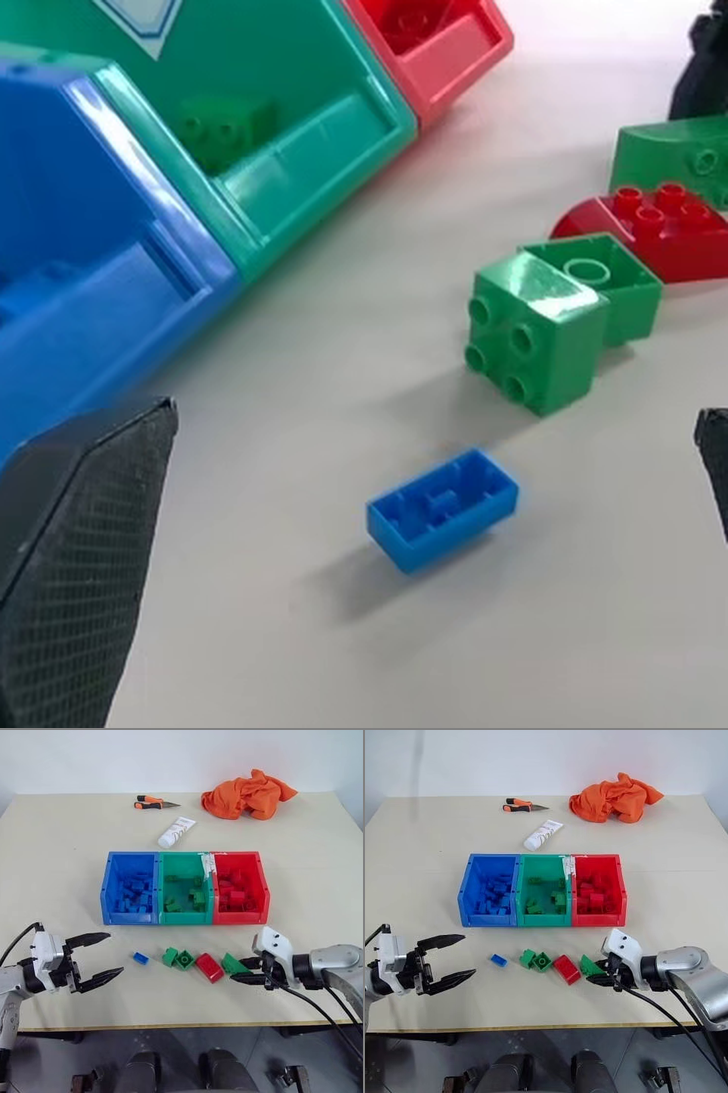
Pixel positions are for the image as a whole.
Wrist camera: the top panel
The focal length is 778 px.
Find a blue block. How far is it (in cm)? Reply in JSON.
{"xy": [442, 508], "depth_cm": 17.2}
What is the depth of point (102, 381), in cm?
17.2
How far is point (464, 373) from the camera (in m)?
0.23
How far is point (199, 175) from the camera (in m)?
0.20
